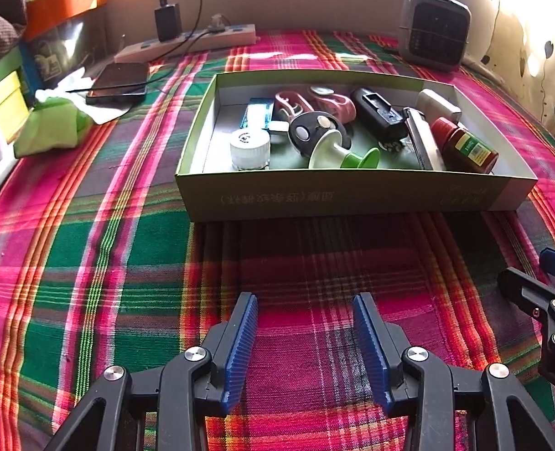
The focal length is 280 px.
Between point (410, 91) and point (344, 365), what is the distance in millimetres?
254

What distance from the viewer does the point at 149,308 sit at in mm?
129

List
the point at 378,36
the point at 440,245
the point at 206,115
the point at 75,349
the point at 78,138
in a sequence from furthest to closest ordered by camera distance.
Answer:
the point at 378,36 > the point at 78,138 > the point at 206,115 > the point at 440,245 > the point at 75,349

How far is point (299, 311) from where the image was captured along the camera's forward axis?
0.128 metres

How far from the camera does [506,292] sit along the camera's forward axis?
0.395ft

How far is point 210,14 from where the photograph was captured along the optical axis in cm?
46.3

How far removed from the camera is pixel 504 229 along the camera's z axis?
15.3cm

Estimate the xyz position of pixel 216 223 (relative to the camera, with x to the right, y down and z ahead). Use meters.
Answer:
(-0.035, -0.001, 0.161)

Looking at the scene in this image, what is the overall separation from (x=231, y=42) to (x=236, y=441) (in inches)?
19.66

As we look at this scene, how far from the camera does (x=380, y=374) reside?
70 millimetres

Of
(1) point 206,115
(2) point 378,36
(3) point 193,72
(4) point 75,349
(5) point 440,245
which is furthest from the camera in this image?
(2) point 378,36

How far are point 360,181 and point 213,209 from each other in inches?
3.13

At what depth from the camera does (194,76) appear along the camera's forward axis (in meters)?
0.302

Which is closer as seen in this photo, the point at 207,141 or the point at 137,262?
the point at 137,262

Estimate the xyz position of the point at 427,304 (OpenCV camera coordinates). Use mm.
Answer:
(77, 41, 125)

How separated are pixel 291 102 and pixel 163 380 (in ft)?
0.730

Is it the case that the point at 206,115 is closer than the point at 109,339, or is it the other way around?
the point at 109,339

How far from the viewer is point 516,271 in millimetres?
115

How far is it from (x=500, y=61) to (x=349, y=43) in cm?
40.8

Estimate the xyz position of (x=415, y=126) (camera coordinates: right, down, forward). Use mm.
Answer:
(100, -74, 179)

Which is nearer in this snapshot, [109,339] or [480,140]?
[109,339]

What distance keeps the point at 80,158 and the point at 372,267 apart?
0.268 metres

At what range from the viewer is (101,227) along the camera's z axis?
0.536ft
